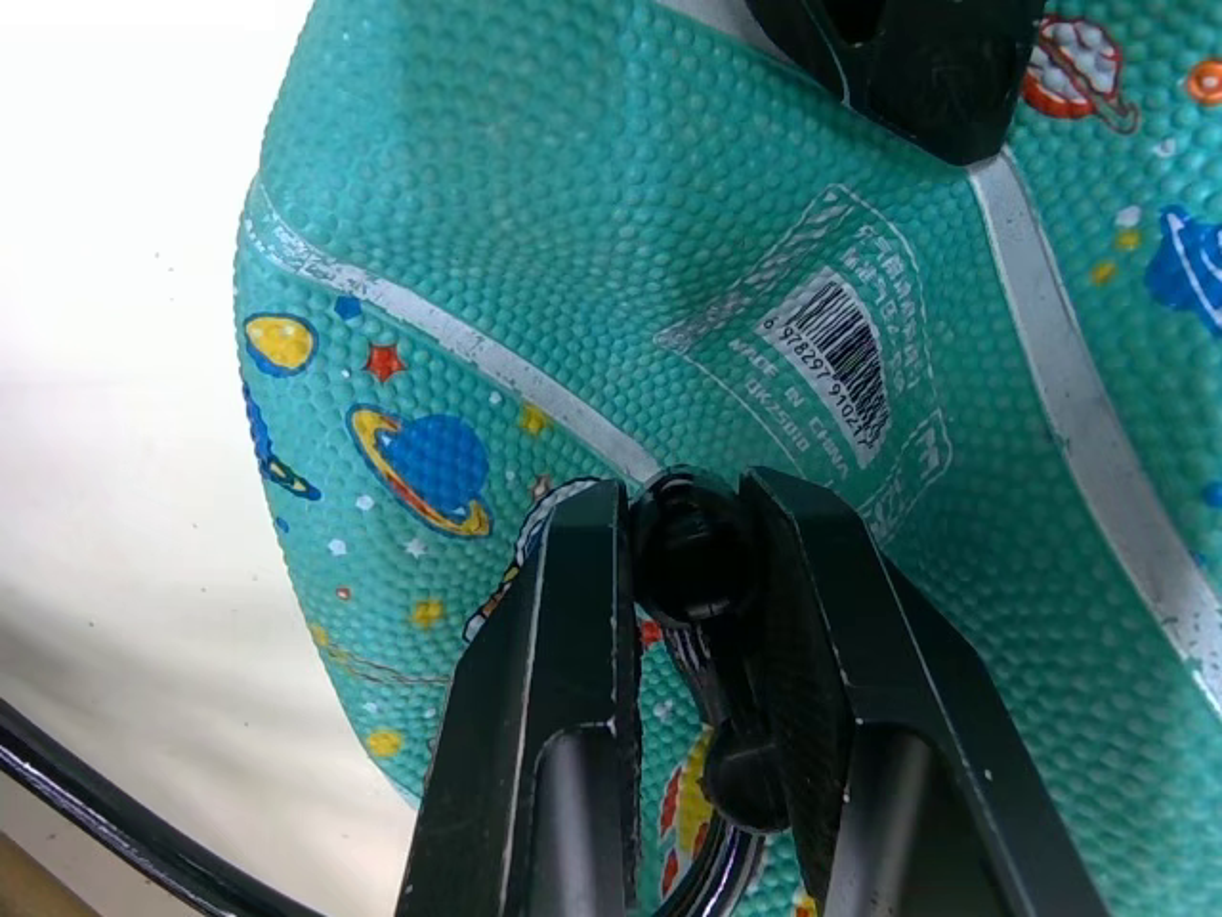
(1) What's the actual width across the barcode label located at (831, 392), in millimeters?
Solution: ~11 mm.
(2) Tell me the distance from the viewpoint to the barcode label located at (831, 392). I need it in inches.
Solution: ~4 in.
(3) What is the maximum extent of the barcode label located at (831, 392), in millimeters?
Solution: ~23 mm.
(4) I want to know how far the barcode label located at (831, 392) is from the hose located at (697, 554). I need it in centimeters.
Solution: ~3 cm.
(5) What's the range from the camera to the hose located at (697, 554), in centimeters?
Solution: ~9 cm.
